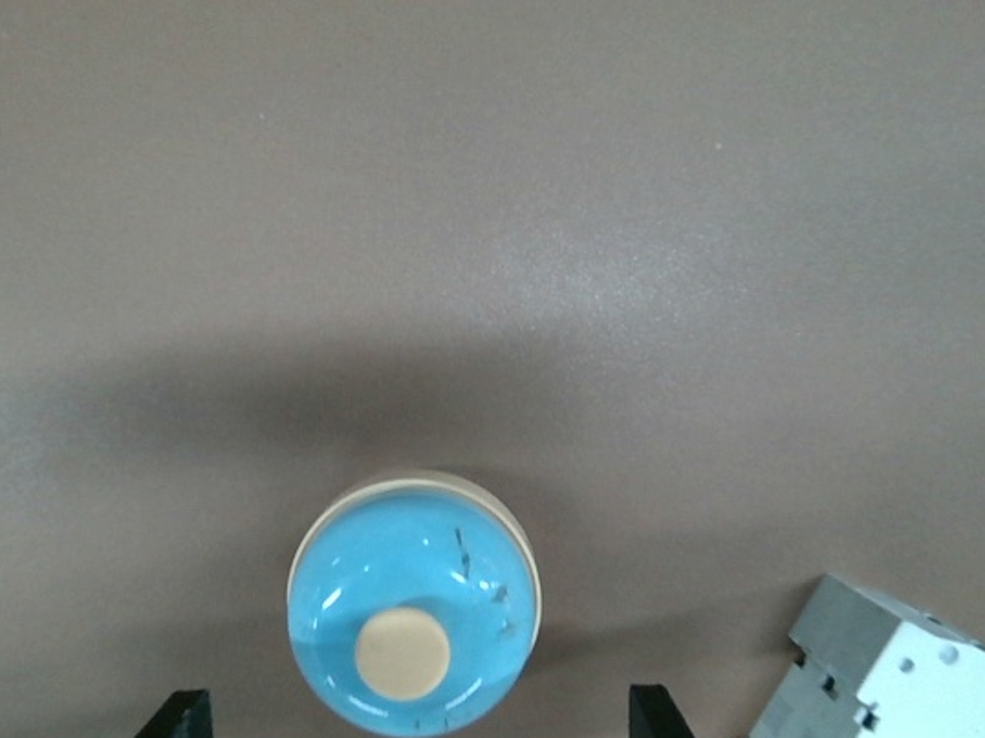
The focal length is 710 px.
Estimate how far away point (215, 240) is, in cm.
17.6
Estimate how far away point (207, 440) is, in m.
0.183
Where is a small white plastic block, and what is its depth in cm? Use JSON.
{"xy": [921, 716], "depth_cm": 15.5}
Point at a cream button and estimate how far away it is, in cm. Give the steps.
Pixel: (412, 621)
Endpoints: (354, 654), (449, 654)
Size in pixels = 449 − 354 = 95 px
Physical size ≈ 2.0 cm
Depth = focal length × physical size ÷ size in pixels = 710 × 2.0 ÷ 95 = 14.9 cm
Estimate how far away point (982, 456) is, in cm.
18.2
